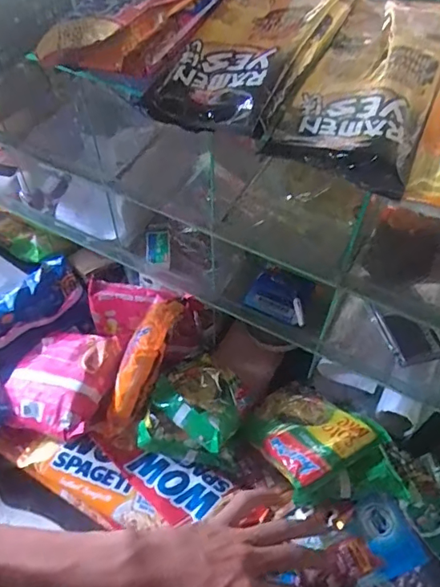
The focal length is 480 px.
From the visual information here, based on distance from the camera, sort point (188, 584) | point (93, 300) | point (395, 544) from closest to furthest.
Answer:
point (188, 584), point (395, 544), point (93, 300)

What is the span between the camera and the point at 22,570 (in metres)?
0.37

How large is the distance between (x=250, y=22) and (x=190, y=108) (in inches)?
4.30

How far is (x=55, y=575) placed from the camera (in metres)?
0.37

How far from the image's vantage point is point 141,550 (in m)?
0.39

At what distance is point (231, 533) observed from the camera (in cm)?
42.3

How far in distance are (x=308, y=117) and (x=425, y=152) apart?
0.276ft

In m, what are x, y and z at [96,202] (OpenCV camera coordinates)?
(-0.151, -0.111, 0.586)

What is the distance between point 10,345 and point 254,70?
0.44 metres

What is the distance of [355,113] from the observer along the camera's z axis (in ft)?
1.09

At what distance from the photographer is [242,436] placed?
519mm

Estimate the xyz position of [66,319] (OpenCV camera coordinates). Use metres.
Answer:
(-0.194, 0.033, 0.615)

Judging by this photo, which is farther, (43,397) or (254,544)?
(43,397)

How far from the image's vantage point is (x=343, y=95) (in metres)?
0.35

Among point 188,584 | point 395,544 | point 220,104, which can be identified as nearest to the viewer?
point 220,104

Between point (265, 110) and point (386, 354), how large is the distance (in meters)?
0.32

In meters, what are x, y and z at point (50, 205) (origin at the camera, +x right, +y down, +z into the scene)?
(-0.223, -0.117, 0.633)

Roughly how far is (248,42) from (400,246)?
24.7 centimetres

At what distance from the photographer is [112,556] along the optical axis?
0.38 m

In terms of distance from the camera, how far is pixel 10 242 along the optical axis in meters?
0.69

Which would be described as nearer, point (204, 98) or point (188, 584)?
point (204, 98)

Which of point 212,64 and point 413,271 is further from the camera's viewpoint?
point 413,271

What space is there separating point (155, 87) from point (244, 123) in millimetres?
79
